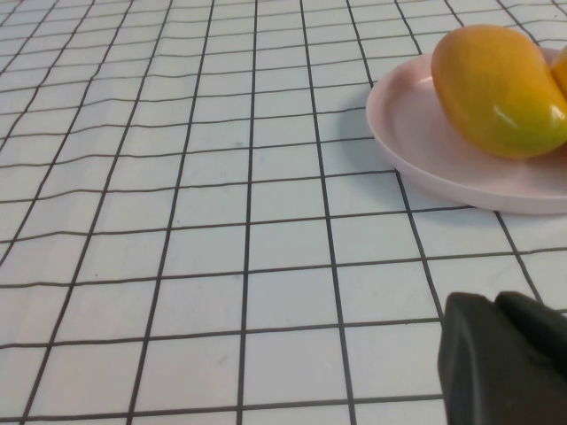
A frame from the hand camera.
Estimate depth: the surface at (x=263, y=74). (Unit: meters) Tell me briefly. 0.457 meters, roughly.
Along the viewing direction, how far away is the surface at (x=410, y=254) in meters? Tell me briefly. Around 0.289 meters.
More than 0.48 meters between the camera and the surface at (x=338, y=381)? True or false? False.
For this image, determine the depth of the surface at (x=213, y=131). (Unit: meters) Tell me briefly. The surface at (x=213, y=131) sits about 0.400 meters away.
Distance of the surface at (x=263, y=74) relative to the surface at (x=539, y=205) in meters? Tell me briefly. ~0.257 meters
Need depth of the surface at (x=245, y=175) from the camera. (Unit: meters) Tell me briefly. It's 0.356 meters away.
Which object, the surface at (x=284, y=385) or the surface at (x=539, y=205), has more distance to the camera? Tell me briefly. That's the surface at (x=539, y=205).
